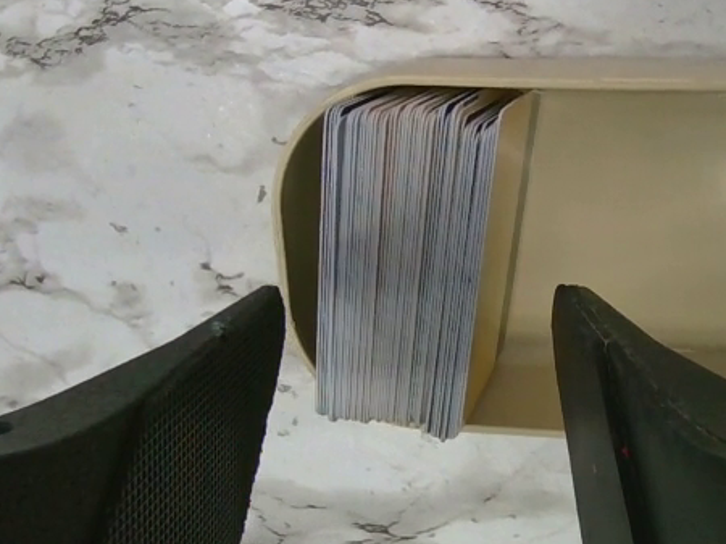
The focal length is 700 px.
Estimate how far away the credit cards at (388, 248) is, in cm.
16.6
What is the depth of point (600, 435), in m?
0.11
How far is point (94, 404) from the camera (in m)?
0.08
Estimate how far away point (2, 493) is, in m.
0.05
